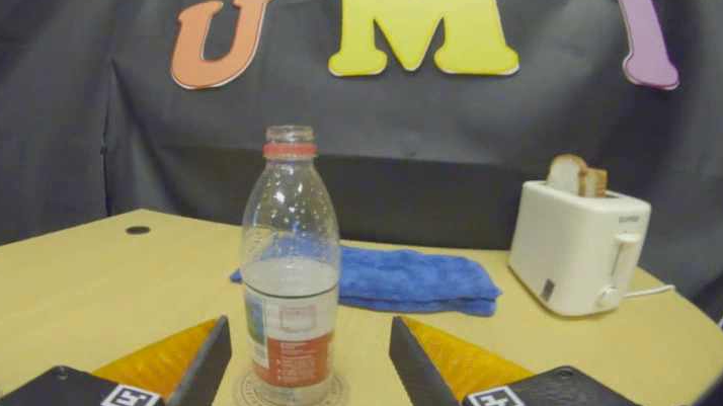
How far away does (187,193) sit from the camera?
746 mm

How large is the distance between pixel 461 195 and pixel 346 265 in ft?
0.818

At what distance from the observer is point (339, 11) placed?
573 mm

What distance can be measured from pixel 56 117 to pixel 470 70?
114.2 centimetres

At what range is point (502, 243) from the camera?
57.1 centimetres

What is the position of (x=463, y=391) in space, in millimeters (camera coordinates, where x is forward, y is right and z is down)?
(87, 36, 71)

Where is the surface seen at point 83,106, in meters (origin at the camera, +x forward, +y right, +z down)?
(0.707, -0.879, -0.341)

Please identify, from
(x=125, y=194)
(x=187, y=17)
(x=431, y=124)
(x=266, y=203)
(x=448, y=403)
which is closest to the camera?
(x=448, y=403)

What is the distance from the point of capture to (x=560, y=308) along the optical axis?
32.8 cm

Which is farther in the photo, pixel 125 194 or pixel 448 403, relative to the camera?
pixel 125 194

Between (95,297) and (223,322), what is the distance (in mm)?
336

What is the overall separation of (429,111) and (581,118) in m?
0.280

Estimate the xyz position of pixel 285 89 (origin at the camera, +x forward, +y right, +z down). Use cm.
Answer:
(62.4, -15.5, -26.9)

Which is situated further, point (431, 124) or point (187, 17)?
point (187, 17)

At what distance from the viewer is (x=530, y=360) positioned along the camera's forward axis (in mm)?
263

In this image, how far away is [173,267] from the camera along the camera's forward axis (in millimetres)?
438

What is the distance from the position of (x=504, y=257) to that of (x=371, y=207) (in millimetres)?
276

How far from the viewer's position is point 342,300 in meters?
0.393

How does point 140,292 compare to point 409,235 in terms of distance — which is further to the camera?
point 409,235

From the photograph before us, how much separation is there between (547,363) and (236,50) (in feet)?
2.873

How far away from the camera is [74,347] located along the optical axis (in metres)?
0.198

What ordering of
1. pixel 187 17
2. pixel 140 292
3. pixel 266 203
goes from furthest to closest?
pixel 187 17
pixel 140 292
pixel 266 203

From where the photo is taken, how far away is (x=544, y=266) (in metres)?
0.379
